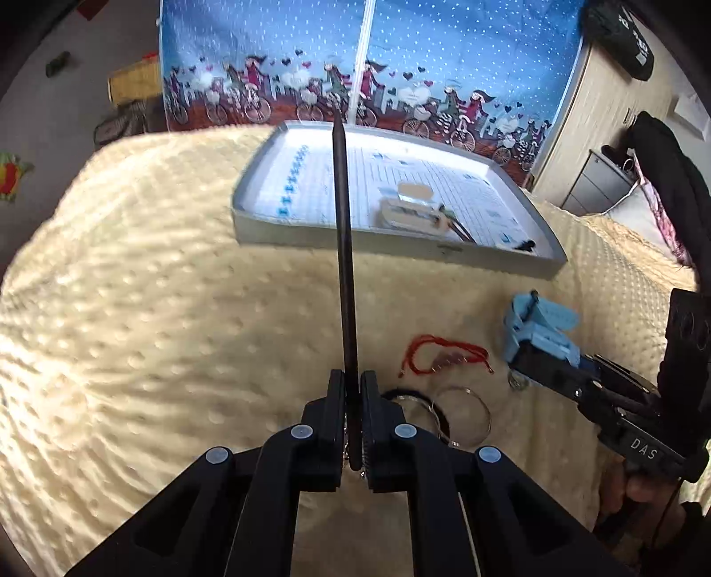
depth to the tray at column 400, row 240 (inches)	8.4
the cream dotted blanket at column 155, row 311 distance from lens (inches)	5.7
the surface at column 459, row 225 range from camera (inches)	9.3
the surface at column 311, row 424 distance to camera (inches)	3.4
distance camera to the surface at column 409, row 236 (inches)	8.2
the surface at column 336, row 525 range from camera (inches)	4.2
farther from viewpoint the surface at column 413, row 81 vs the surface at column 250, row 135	surface at column 413, row 81
